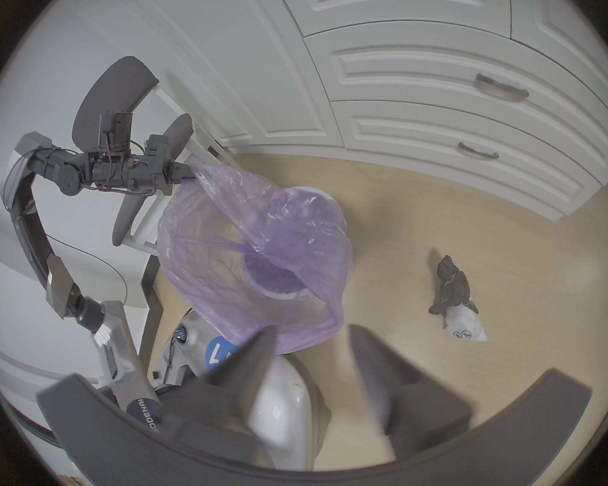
How much farther from the viewer is the surface at <246, 123> than the surface at <369, 118>?
[1] 15.9 cm [2] 24.3 cm
2
How far away from the viewer does the surface at <397, 270> sit?
[1] 28.2 cm [2] 44.1 cm
2
How far is the surface at <357, 196> to the surface at <246, 123>?
[1] 84.3 cm [2] 56.2 cm
2
Let me check the distance from the surface at <397, 270> to the surface at <276, 94>.
[1] 33.9 cm [2] 63.7 cm
2
How long would a straight line from the surface at <369, 118> to the surface at <320, 350> be?
[1] 31.0 cm [2] 66.2 cm
2
What's the distance to the surface at <375, 120> from the camera position?
[1] 38.2 cm [2] 20.5 cm
1
The surface at <320, 350> or the surface at <357, 196>, which one's closer?
[1] the surface at <357, 196> [2] the surface at <320, 350>
2
